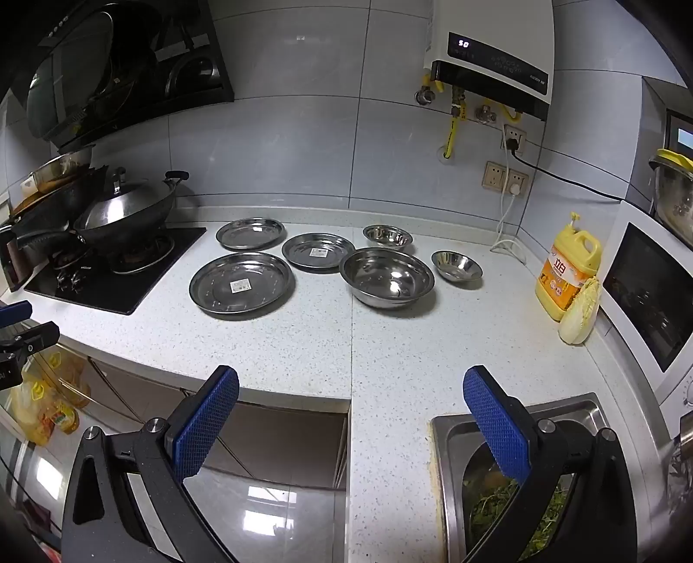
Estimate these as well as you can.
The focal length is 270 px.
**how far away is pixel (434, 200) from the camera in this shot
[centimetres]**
76.6 cm

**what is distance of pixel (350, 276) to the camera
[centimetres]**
53.4 cm

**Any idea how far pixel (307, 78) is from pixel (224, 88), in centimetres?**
22.8 cm

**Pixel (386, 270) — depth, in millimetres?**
580 mm

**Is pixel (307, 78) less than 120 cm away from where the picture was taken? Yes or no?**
yes

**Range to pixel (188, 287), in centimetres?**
50.4 cm

